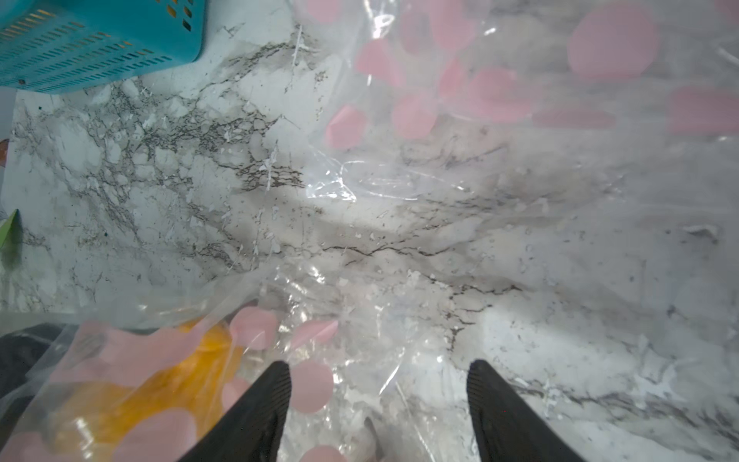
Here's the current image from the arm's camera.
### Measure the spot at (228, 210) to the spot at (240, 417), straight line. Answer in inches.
Around 7.1 in, point to point.

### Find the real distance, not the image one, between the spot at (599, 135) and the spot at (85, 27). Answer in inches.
Around 12.9 in.

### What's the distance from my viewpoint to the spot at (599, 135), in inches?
Close to 5.0 in.

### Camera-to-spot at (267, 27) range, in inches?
Roughly 8.2 in from the viewpoint.

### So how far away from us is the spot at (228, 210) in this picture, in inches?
8.5 in.

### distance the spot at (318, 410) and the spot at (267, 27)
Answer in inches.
I get 10.7 in.

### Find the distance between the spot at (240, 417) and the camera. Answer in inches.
Its depth is about 2.7 in.

